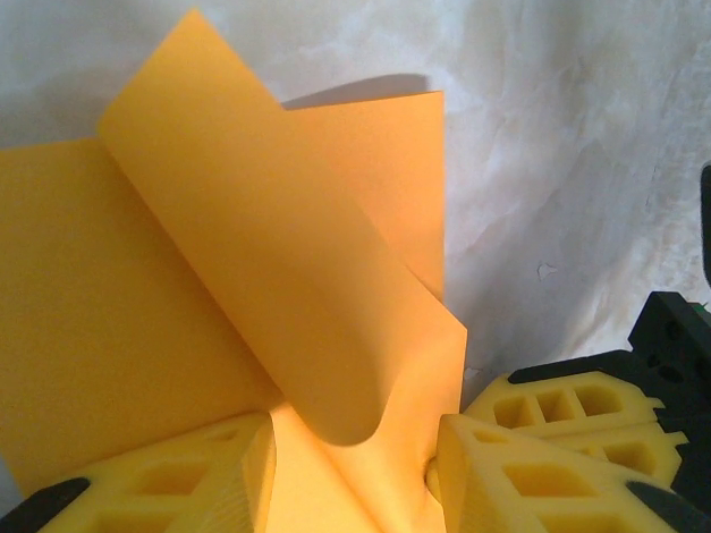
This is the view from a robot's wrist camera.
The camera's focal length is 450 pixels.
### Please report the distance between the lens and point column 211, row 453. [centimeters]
I'd estimate 7.3 centimeters.

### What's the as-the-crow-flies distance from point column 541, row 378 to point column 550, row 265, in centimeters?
That's roughly 5.1 centimeters.

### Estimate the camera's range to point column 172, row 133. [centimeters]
6.3 centimeters, roughly.

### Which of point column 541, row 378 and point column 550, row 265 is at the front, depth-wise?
Point column 541, row 378 is in front.

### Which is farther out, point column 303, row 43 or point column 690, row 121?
Farther: point column 690, row 121

